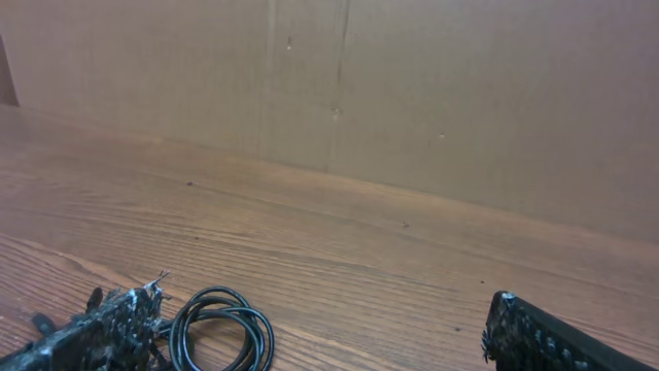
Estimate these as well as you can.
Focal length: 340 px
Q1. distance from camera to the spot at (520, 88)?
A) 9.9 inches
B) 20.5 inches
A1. B

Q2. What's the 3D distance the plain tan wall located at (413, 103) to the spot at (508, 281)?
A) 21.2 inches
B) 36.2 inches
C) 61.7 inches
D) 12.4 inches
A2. D

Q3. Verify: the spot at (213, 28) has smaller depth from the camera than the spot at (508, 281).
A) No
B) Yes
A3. A

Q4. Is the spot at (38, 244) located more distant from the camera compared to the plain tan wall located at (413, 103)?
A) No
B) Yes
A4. A

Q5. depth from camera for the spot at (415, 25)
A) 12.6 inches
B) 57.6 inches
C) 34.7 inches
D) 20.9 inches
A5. D

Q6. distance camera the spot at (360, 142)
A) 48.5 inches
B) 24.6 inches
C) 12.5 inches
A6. B

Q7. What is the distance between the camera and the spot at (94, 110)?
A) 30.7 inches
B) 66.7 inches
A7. A

